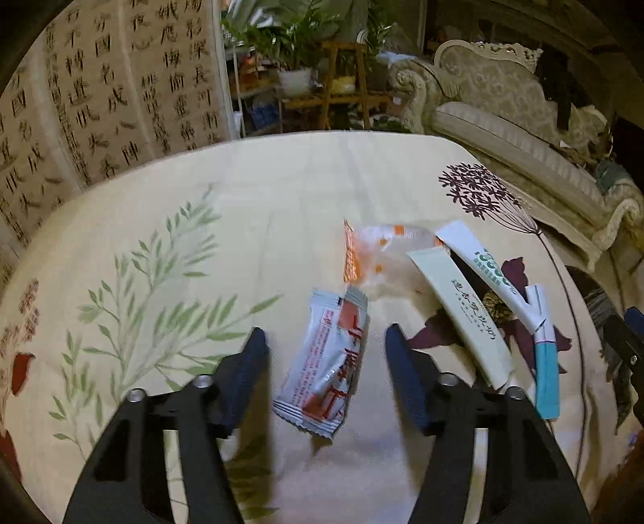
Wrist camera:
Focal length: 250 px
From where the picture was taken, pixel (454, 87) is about 124.1 centimetres away.
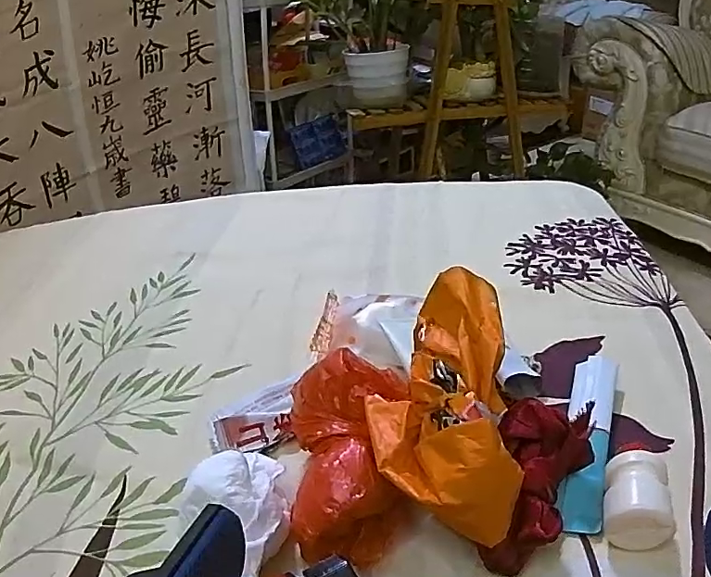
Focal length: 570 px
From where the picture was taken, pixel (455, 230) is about 40.8 centimetres away.
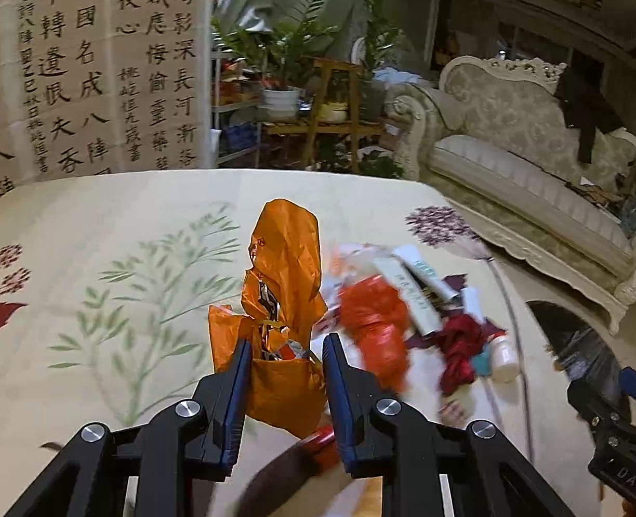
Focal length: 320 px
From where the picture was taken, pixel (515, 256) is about 147.3 centimetres away.
